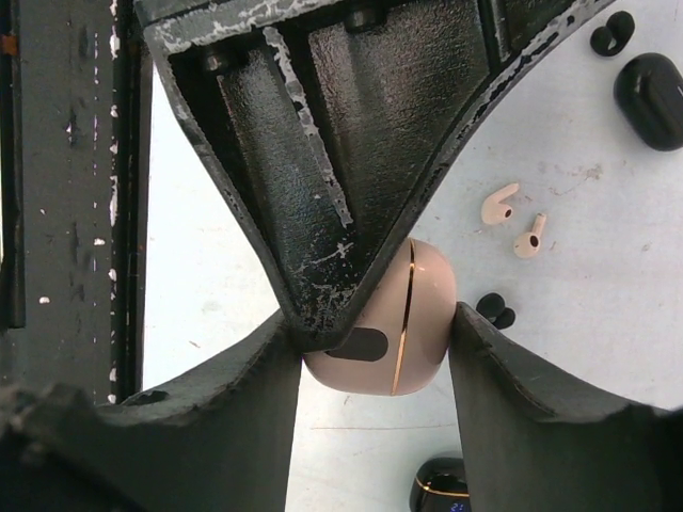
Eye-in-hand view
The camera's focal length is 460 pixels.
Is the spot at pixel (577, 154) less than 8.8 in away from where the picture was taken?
No.
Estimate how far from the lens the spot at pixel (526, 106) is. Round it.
Roughly 27 cm.
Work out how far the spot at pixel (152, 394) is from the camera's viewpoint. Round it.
Roughly 8 cm.
